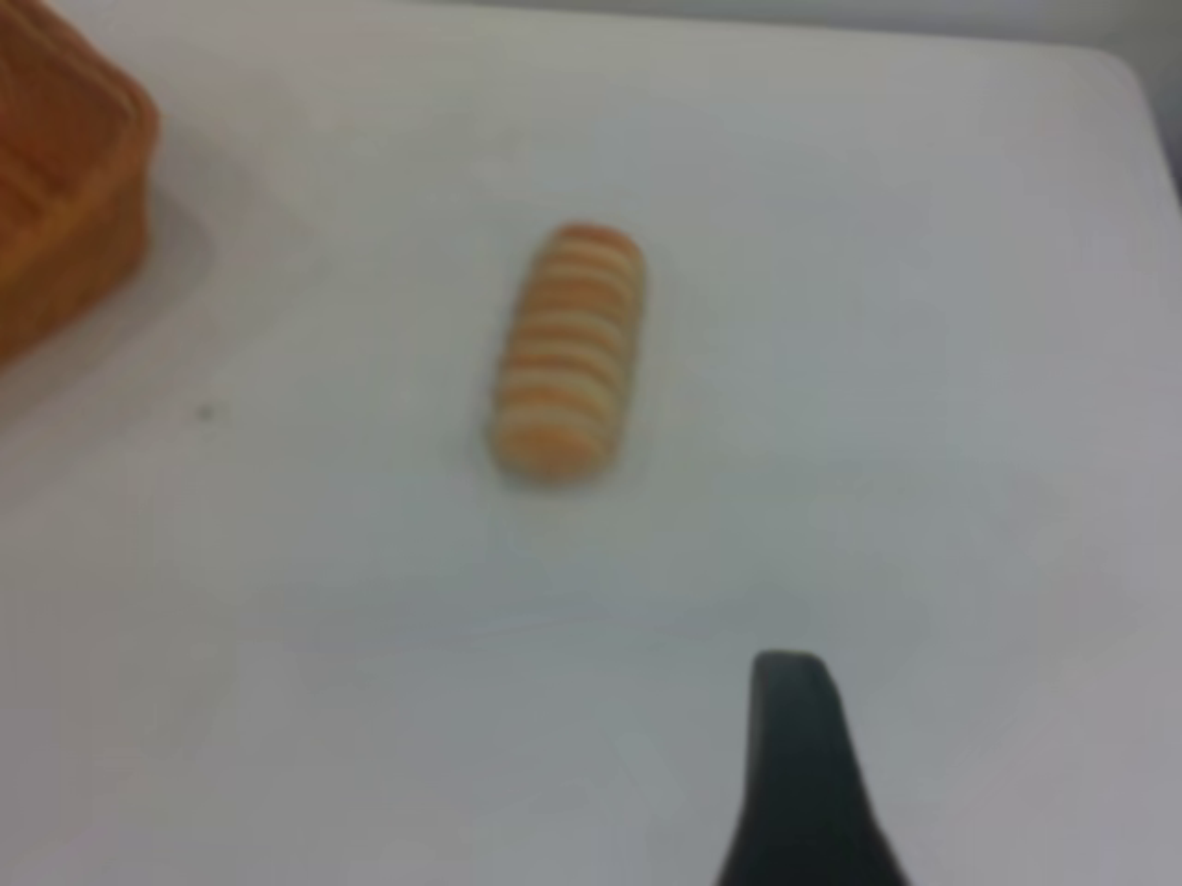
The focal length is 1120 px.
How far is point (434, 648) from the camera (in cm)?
47.8
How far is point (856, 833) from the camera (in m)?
0.09
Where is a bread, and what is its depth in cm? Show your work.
Pixel: (569, 353)
Edge pixels: (540, 484), (601, 225)
Span in the image = √((601 − 540)² + (484 − 225)²) = 266 px
Physical span ≈ 13.3 cm
Distance from the camera = focal length × physical span ÷ span in the image = 1120 × 13.3 ÷ 266 = 56.0 cm
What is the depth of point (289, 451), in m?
0.53
